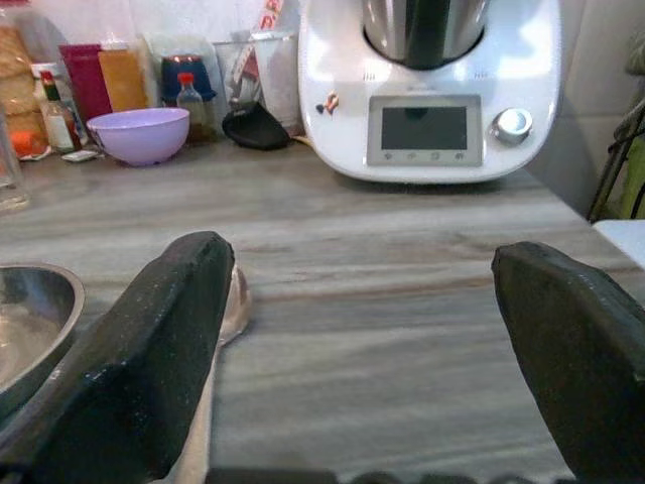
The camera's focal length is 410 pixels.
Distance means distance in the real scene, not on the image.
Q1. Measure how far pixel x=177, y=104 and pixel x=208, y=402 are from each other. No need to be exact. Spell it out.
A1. Five hundred sixty-seven millimetres

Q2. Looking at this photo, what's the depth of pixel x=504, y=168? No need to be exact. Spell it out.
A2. Four hundred eighteen millimetres

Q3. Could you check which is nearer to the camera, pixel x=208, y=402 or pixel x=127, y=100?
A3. Pixel x=208, y=402

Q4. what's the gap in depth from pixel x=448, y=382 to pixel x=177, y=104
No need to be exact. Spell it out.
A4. Four hundred forty-four millimetres

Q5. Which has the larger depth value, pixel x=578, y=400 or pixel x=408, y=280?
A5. Pixel x=408, y=280

